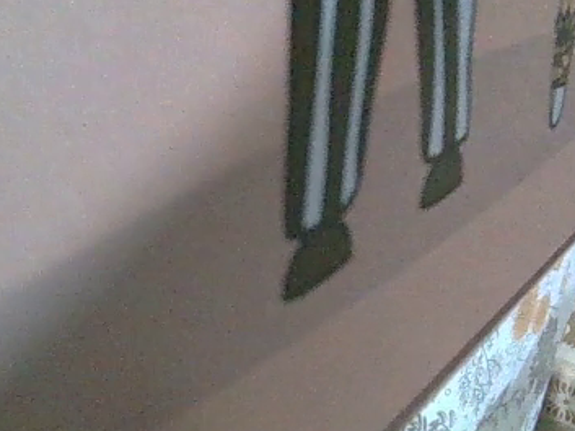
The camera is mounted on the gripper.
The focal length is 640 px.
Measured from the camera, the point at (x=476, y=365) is 346 mm away.
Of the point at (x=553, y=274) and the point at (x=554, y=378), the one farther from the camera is the point at (x=554, y=378).
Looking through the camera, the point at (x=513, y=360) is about 406 mm away.
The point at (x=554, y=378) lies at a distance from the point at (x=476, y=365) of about 261 mm.
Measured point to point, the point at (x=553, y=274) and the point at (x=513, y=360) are 67 mm apart.
